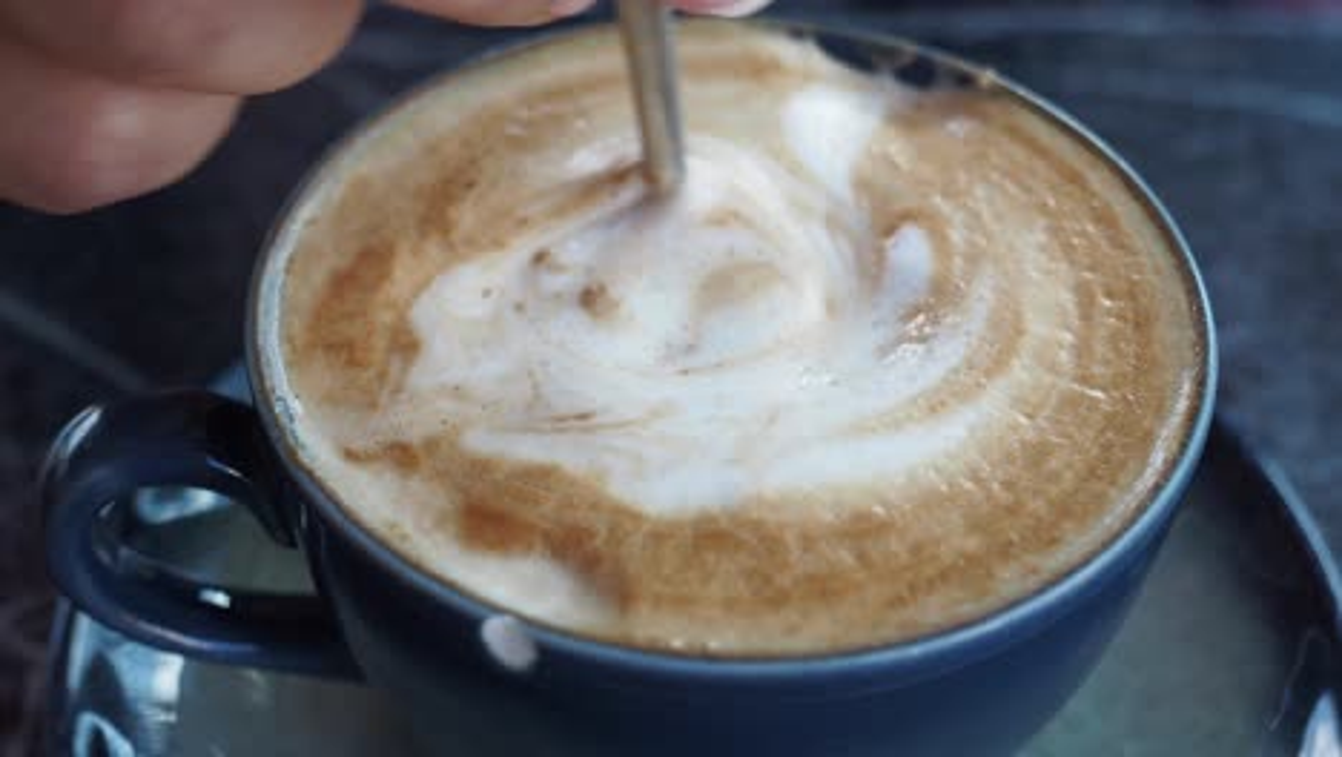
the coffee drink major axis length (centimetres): 9.7
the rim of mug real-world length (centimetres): 8.9
